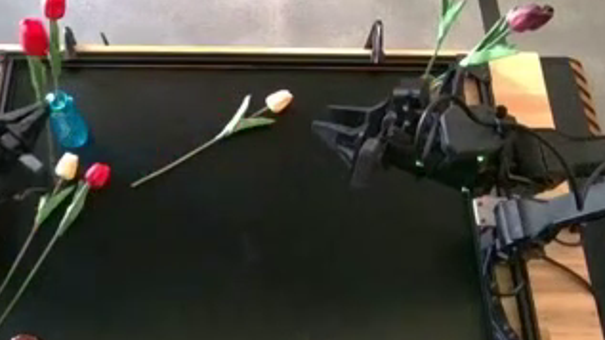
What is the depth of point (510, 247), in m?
0.919
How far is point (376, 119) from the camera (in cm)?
78.8
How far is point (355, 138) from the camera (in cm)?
73.1
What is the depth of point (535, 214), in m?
0.893
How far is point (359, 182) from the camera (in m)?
0.698
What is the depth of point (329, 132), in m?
0.759
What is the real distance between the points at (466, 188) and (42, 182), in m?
0.499
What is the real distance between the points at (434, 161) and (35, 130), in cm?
49.9
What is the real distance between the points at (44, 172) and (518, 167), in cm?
53.8
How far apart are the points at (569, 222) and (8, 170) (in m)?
0.776
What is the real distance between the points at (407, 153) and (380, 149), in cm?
5.9
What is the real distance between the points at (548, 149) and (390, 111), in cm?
18.5
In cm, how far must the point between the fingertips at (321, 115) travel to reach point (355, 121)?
4.8
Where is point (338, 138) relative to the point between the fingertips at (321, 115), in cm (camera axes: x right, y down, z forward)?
1.5, 3.1, -3.9
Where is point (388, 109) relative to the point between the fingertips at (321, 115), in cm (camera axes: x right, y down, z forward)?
8.4, -0.7, -1.1
